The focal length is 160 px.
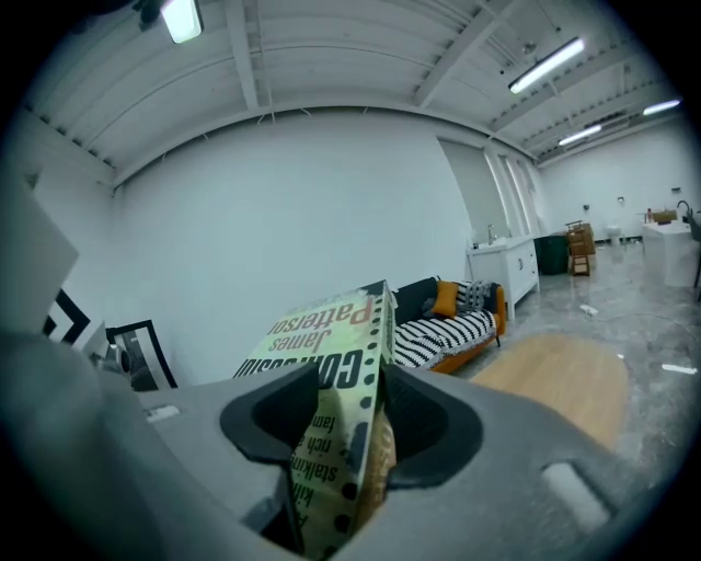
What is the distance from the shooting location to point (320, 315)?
176 mm

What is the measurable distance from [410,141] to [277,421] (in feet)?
7.83

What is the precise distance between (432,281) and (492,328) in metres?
0.71

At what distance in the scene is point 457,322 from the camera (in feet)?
3.35

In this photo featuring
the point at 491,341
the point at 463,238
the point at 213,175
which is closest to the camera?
the point at 491,341

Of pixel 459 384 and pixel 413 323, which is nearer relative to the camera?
pixel 459 384

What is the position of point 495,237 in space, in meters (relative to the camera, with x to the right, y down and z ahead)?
(1.849, -0.596, 1.732)

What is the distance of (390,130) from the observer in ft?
4.88

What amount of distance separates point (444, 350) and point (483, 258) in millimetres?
1297

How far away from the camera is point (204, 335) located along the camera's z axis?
3.559ft

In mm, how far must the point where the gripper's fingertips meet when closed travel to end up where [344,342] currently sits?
26

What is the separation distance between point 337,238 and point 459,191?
5.525 feet

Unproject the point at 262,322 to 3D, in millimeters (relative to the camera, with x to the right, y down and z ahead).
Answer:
(-732, 319, 1214)

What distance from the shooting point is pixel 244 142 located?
113.0 centimetres

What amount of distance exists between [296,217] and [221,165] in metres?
0.93

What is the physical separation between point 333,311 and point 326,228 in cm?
127.7

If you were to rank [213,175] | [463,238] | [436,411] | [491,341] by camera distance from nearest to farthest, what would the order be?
[436,411], [491,341], [213,175], [463,238]

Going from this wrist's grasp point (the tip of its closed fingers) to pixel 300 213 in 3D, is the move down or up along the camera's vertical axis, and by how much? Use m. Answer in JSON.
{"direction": "up", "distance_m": 0.632}

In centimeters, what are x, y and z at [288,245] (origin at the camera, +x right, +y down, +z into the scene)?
(-52.1, -29.6, 126.1)

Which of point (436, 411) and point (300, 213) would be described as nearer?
point (436, 411)

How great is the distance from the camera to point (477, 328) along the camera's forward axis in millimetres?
908

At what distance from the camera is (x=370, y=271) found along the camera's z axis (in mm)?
1426

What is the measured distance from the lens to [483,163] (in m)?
2.13

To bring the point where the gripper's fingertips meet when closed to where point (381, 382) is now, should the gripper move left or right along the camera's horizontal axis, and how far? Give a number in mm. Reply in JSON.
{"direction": "right", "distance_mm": 26}

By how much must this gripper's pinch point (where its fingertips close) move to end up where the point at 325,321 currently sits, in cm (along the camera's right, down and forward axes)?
(-2.0, -1.5, 5.3)

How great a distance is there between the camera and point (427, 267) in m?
1.57

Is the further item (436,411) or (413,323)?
(413,323)
